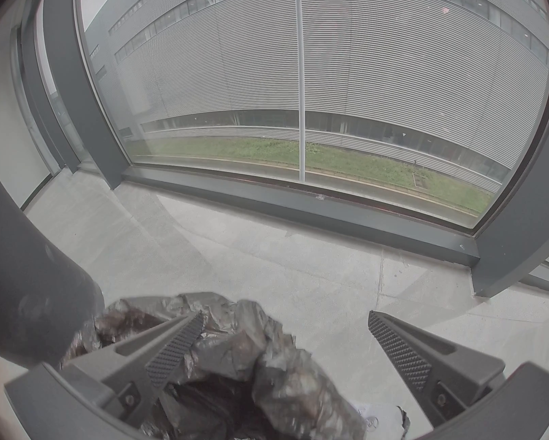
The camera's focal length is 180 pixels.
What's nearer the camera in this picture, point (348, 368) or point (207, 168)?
point (348, 368)
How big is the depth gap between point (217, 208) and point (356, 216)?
13.1 centimetres
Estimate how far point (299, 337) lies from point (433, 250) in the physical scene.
34.9 centimetres
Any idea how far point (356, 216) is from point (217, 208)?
37.5 centimetres
